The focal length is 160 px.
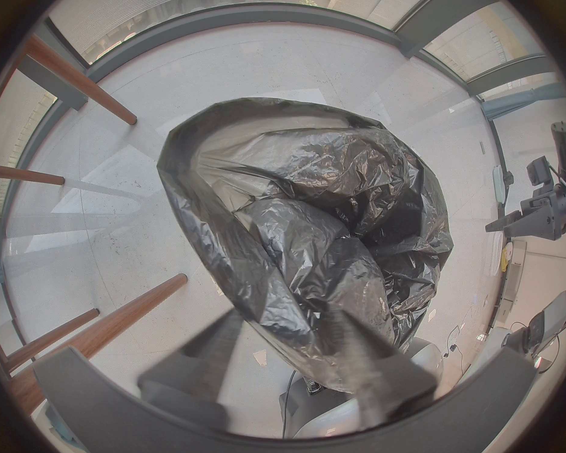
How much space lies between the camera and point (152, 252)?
298 millimetres

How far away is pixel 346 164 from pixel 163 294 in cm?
31.8

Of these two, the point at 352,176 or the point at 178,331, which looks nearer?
the point at 352,176

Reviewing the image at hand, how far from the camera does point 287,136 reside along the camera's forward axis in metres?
0.100

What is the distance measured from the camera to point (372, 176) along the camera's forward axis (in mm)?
107

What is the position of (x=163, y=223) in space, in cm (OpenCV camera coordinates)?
(-26.8, -0.7, 30.1)

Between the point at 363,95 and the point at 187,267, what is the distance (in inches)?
27.75

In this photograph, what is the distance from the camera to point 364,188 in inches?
4.38

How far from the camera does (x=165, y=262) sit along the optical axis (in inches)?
12.01

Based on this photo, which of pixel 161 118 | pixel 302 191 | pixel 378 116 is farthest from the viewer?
pixel 378 116

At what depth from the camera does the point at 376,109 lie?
393 mm

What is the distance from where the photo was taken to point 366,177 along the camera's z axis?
10.7 cm

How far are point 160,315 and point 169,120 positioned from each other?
48.8cm

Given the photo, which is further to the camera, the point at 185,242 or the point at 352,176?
the point at 185,242

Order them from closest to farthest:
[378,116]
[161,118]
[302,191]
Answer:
[302,191]
[161,118]
[378,116]

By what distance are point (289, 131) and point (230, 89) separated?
37.8cm

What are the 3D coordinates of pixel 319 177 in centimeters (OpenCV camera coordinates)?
(2.4, -3.2, 9.9)

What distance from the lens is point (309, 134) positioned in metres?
0.099

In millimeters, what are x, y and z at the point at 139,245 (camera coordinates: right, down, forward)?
(-339, 44, 290)

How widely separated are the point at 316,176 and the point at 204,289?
0.353 meters

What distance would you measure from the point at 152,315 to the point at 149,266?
140 millimetres

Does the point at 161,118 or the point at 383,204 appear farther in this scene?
the point at 161,118

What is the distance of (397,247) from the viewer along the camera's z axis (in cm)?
14.0
